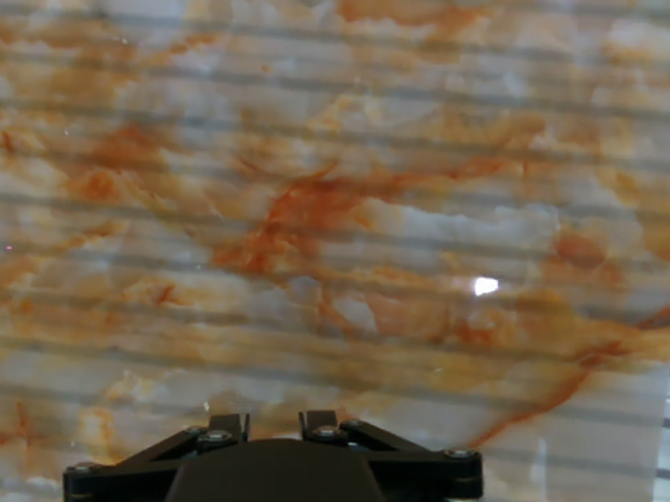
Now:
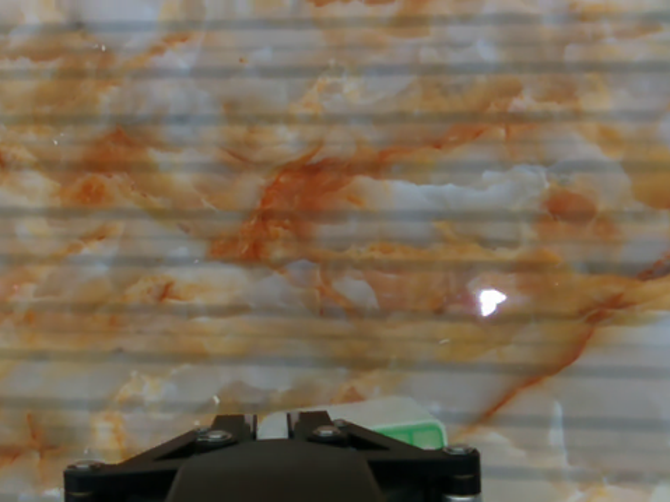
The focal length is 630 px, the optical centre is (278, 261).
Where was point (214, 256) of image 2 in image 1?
[217, 264]
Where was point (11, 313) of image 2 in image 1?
[8, 301]
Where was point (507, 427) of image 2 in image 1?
[491, 461]
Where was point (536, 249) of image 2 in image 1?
[539, 289]
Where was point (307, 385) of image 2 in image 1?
[298, 400]
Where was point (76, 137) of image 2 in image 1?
[88, 129]
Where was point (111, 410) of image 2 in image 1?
[101, 406]
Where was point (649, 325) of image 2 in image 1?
[643, 373]
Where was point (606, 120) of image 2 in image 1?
[624, 167]
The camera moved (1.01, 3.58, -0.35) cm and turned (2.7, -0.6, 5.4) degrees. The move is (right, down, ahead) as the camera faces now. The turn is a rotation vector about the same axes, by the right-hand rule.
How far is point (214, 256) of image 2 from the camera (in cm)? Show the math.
In image 1: (217, 264)
Lens distortion: small
With the camera's turn undone = (217, 264) rotated by (-2.7, 0.6, -5.4) degrees = (226, 299)
Disparity in y = 299 − 256 = 43 px
Pixels from centre = 299 − 261 = 38 px
Depth = (focal length × move down − pixels from centre × move ahead) ÷ disparity = (630 × 3.58 − 38 × (-0.35)) ÷ 43 = (2255.4 − (-13.3)) ÷ 43 = 2268.7 ÷ 43 = 52.8 cm
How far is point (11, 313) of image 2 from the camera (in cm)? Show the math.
In image 1: (8, 301)
Lens distortion: small
With the camera's turn undone = (8, 301) rotated by (-2.7, 0.6, -5.4) degrees = (21, 356)
Disparity in y = 356 − 313 = 43 px
Pixels from centre = 356 − 261 = 95 px
Depth = (focal length × move down − pixels from centre × move ahead) ÷ disparity = (630 × 3.58 − 95 × (-0.35)) ÷ 43 = (2255.4 − (-33.25)) ÷ 43 = 2288.65 ÷ 43 = 53.2 cm
